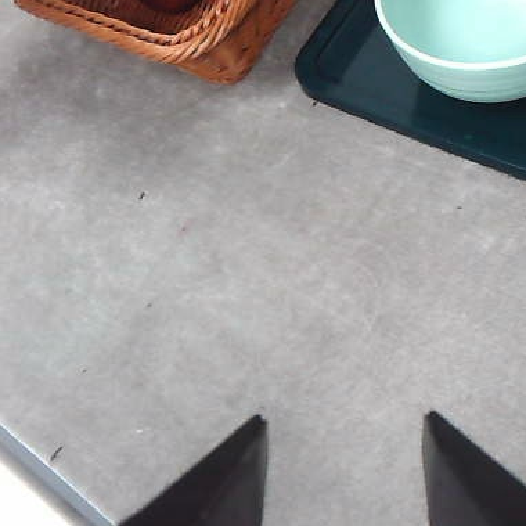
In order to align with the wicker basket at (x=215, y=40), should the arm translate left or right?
That's left.
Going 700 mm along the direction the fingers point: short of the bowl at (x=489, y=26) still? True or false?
False.
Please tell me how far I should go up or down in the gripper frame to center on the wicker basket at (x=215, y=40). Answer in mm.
It's 73 mm up in the gripper's frame.
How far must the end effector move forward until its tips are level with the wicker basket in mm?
265 mm or so.
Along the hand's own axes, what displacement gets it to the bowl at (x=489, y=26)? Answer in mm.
It's 84 mm right, 80 mm up and 282 mm forward in the gripper's frame.
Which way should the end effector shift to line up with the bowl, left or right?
Easy: right.
